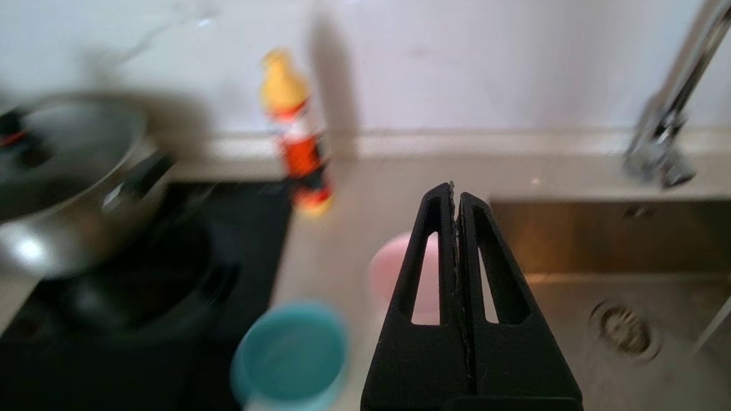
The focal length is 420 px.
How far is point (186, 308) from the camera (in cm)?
50.9
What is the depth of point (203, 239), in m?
0.58
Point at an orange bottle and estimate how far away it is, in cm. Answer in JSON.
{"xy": [285, 89], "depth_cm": 44.0}
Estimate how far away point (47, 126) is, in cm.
55.5
